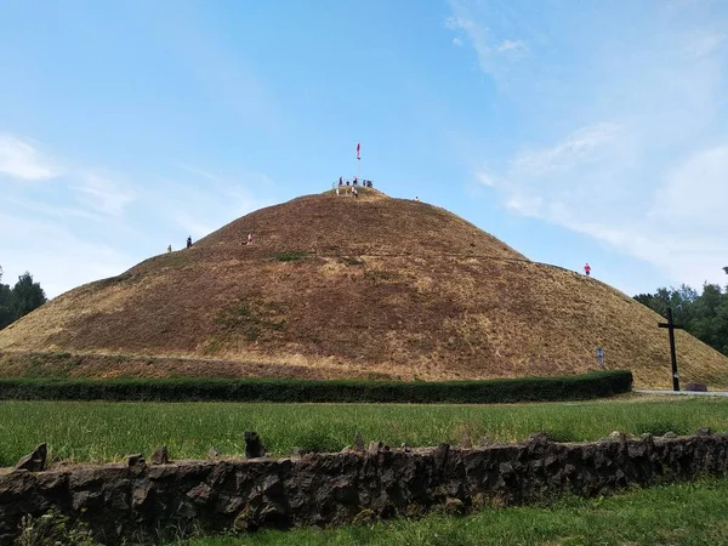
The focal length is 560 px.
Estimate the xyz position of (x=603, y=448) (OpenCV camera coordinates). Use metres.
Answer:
(4.06, 2.97, 9.45)

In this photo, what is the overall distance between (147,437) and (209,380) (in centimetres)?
2029

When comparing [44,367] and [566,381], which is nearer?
[566,381]

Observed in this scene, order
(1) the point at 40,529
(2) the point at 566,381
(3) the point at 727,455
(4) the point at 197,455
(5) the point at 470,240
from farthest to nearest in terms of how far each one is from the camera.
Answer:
1. (5) the point at 470,240
2. (2) the point at 566,381
3. (3) the point at 727,455
4. (4) the point at 197,455
5. (1) the point at 40,529

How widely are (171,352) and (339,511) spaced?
36.3m

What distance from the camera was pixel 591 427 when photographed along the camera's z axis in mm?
12609

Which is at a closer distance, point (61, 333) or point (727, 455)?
point (727, 455)

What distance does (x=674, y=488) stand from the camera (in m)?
9.55

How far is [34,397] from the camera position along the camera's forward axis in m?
28.8

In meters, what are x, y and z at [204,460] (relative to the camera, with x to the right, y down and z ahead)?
(-1.99, 2.33, 6.95)

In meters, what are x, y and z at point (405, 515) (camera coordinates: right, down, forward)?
(0.57, 3.29, 7.59)

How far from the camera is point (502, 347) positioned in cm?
4303

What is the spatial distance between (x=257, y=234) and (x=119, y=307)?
1901 centimetres

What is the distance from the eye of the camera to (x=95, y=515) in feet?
20.0

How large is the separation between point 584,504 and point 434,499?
250 cm

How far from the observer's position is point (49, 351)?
42906 millimetres

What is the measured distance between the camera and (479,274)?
178 ft

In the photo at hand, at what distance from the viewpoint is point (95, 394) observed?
2831 cm

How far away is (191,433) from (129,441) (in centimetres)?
183

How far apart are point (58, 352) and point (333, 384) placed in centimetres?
2464

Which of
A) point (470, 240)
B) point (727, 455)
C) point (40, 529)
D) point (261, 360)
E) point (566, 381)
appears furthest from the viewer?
point (470, 240)

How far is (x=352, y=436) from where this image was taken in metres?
9.91

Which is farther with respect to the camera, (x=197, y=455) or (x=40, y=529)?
(x=197, y=455)
